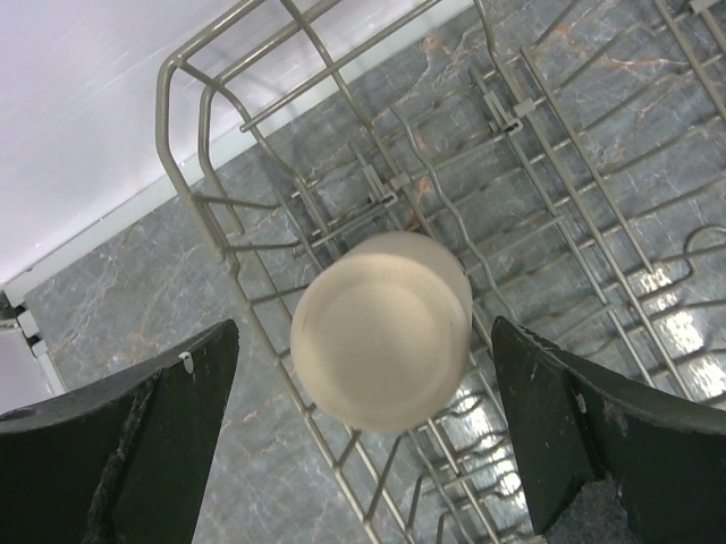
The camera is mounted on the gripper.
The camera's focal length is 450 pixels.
If the camera were level and pointing due south, would the dish rack at (x=163, y=122) be toward the west or east? east
The dish rack at (x=163, y=122) gets reached by a sideways scan starting at the image centre if the scan goes which way, right or left? left
